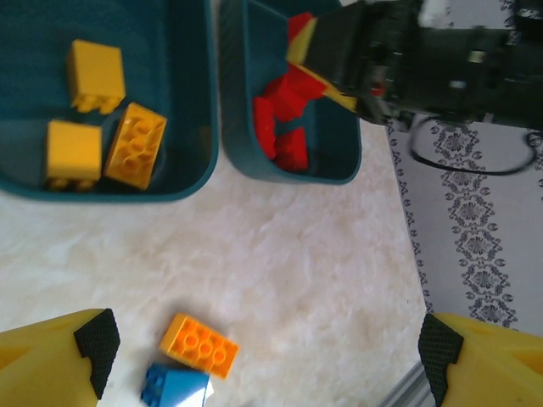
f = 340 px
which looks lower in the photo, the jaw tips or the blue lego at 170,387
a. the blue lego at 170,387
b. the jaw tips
a
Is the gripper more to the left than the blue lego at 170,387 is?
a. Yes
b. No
b
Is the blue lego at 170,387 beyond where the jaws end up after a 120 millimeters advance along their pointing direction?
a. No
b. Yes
a
